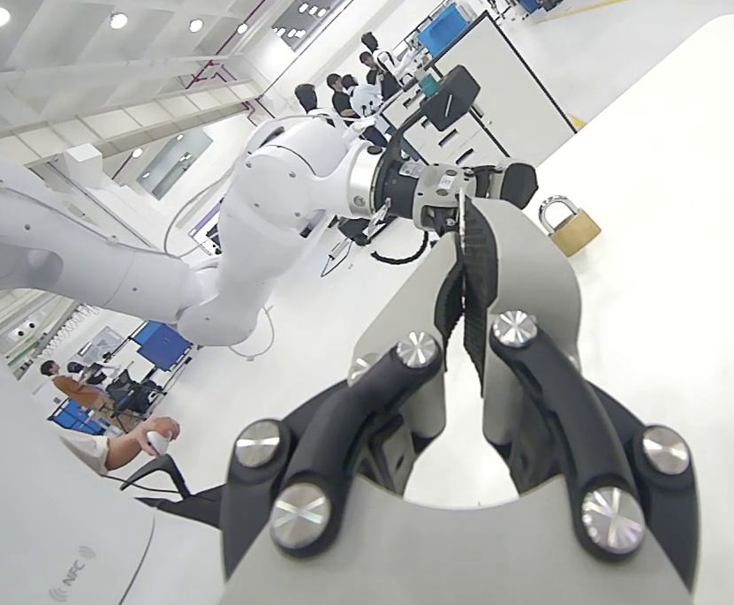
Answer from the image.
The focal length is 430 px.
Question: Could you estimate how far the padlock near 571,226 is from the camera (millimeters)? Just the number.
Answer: 386

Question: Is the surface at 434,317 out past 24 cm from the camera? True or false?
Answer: False

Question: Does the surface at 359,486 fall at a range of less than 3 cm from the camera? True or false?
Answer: False

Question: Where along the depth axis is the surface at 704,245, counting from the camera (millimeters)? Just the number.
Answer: 267

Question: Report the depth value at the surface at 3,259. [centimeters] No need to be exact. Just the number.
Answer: 51

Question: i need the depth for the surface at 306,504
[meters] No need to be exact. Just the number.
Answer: 0.07

